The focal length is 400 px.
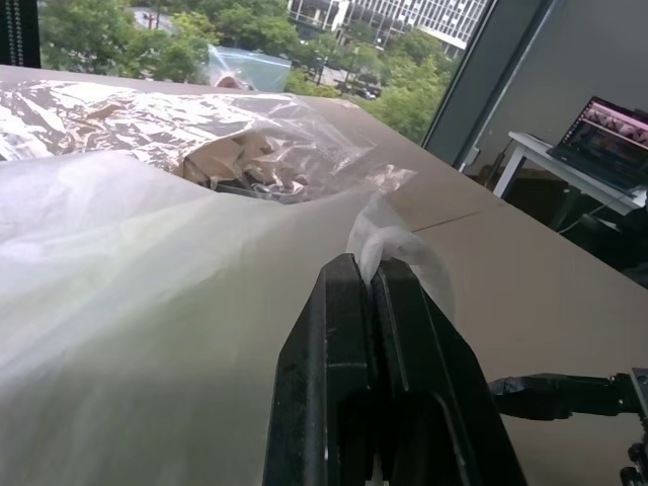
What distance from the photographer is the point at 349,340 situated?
0.063m

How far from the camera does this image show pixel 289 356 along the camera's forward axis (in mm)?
67

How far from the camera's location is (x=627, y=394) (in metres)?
0.196

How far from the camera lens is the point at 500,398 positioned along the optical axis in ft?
0.689

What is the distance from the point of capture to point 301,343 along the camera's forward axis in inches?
2.65

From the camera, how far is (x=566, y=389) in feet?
0.656

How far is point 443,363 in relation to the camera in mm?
61

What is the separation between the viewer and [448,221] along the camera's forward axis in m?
0.492

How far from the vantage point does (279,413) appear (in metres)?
0.059

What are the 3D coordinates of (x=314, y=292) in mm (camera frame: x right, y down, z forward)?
(-2, 9, 78)
